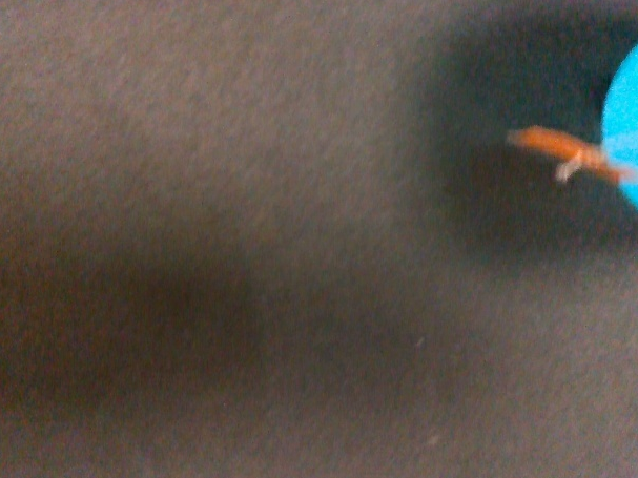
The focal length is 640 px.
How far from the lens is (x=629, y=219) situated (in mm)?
170

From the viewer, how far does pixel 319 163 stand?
170mm

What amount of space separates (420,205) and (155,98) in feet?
0.25

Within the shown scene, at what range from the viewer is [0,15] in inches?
6.75

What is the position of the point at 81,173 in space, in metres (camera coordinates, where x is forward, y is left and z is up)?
(0.172, 0.063, 0.017)

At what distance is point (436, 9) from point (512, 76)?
2.6 centimetres

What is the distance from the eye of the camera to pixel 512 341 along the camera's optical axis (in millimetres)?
171

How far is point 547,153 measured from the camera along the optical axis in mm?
170

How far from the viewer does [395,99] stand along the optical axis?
0.17 m

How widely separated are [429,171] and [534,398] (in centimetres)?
6.6

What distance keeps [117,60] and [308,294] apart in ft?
0.26

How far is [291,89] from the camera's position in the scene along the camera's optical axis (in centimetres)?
17.0

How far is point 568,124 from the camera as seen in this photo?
0.556 feet

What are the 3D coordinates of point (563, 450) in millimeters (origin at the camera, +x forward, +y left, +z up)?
(171, -65, -56)

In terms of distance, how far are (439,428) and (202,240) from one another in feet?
0.27

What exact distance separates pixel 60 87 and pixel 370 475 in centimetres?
13.3

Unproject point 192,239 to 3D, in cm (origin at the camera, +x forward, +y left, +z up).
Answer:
(17.1, 3.4, 0.0)

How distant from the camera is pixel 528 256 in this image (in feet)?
0.56
